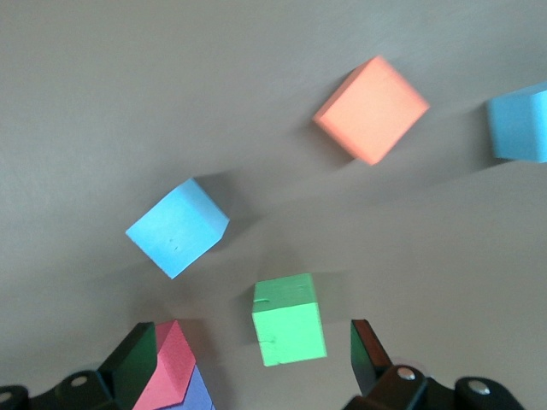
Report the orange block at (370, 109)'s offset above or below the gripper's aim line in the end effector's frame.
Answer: 12.4 centimetres up
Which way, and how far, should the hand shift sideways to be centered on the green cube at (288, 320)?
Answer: 2.4 centimetres to the right
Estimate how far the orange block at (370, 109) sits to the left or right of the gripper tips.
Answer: 8.7 centimetres to the right
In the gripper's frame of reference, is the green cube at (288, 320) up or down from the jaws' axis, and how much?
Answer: 6.2 centimetres down
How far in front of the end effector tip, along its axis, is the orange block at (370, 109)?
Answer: 11.3 centimetres
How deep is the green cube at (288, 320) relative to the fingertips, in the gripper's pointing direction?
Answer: 13.5 centimetres
